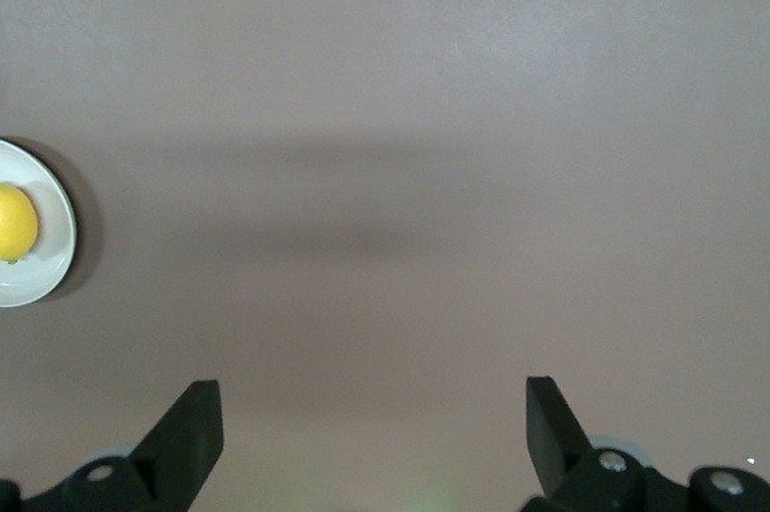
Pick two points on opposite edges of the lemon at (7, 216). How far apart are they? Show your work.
Actual size ≈ 7.9 cm
Edge pixels: (7, 185), (7, 260)
Size in the image = 260 - 185 = 75 px
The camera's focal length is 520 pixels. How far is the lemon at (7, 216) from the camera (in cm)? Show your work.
Depth = focal length × actual size / size in the image = 520 × 7.9 / 75 = 54.8 cm
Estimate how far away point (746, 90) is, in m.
0.508
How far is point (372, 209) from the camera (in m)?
0.559
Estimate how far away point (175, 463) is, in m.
0.118
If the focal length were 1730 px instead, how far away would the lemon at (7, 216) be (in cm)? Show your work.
Depth = focal length × actual size / size in the image = 1730 × 7.9 / 75 = 182.2 cm
